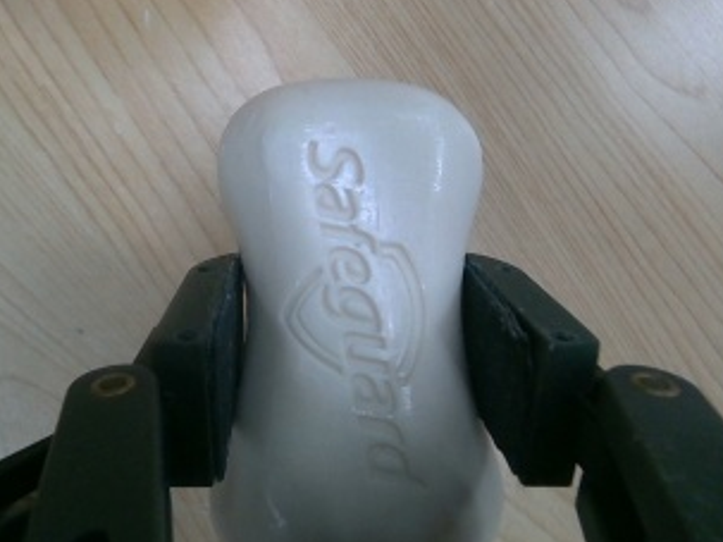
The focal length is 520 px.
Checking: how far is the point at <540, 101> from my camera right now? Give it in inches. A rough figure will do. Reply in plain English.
That's 7 inches.
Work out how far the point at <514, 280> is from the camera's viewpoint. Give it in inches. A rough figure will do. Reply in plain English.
The point at <514, 280> sits about 3 inches away.
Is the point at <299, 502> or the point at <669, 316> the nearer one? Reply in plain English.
The point at <299, 502> is nearer the lens.
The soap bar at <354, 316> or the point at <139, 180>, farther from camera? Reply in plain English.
The point at <139, 180> is the more distant one.
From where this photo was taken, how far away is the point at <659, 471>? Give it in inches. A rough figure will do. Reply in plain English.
Maybe 2 inches.
